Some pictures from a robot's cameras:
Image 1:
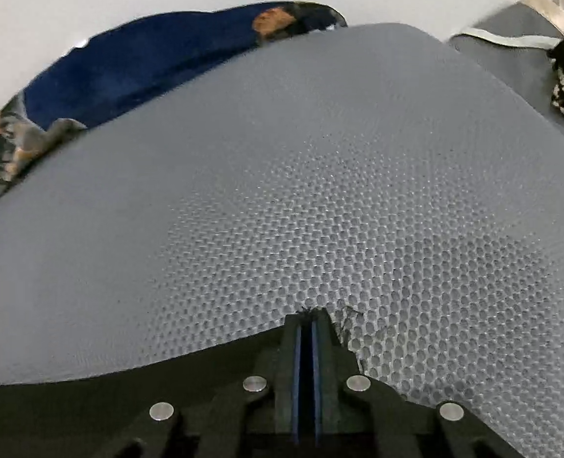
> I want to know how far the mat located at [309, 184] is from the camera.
Around 19.9 centimeters.
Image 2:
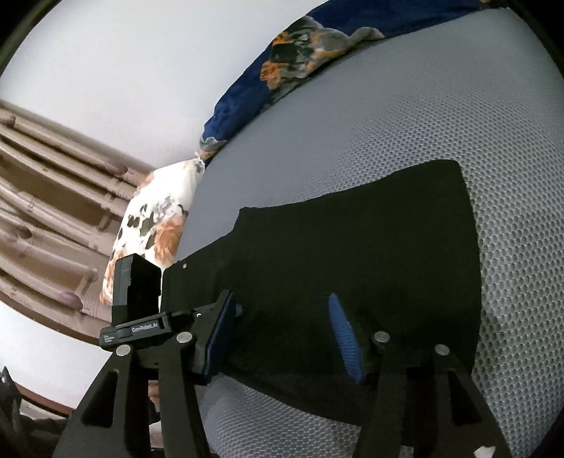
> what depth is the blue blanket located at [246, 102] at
Around 47.0 centimeters.
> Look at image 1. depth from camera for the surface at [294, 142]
Around 22.8 centimeters.
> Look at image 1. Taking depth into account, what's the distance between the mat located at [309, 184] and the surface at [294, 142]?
Around 4.8 centimeters.
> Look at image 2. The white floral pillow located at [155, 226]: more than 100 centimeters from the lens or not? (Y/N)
N.
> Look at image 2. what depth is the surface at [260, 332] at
Around 21.8 centimeters.
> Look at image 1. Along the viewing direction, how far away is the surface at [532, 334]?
Around 10.8 centimeters.
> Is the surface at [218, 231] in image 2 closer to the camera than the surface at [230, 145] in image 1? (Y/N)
N.
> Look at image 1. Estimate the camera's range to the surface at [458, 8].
Around 38.5 centimeters.
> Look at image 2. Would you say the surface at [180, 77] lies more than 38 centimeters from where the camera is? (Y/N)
Y.
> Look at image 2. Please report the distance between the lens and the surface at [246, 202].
Around 38.3 centimeters.
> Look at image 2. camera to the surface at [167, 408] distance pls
Around 4.2 centimeters.
